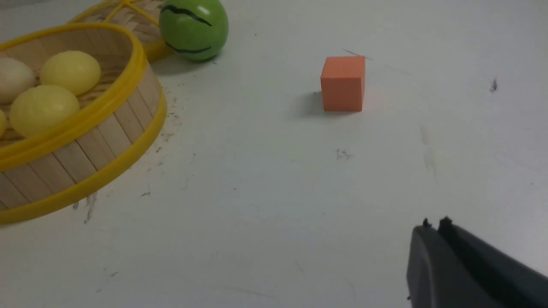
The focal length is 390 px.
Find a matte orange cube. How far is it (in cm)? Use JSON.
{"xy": [343, 73], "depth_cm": 32.5}
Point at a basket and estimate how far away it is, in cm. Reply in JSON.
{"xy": [60, 164], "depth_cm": 29.6}
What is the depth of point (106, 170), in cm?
32.3
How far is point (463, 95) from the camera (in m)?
0.33
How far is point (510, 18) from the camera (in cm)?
41.2
